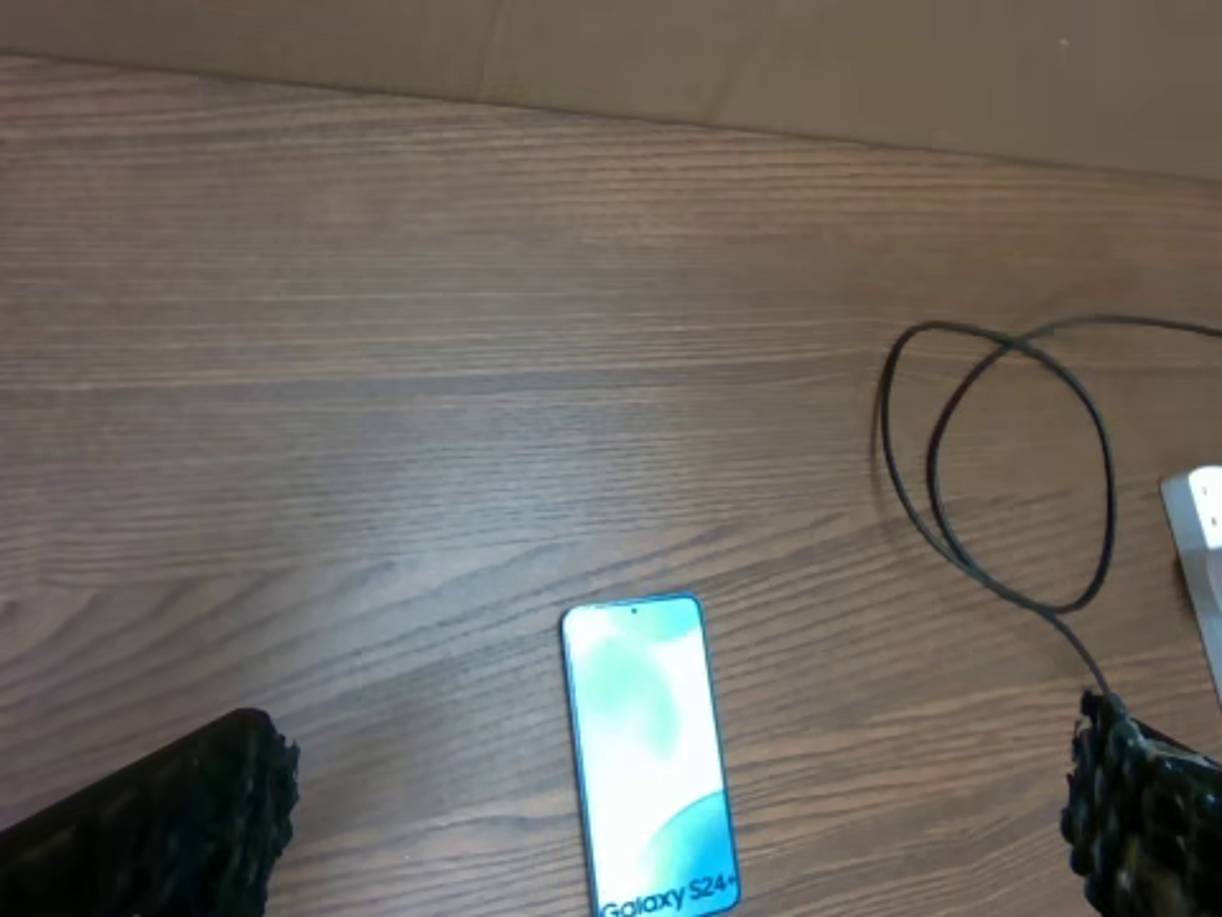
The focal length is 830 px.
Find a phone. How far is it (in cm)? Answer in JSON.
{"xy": [663, 854], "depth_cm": 40.7}
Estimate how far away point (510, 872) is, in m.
0.385
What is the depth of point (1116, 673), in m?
0.556
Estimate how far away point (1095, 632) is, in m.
0.557
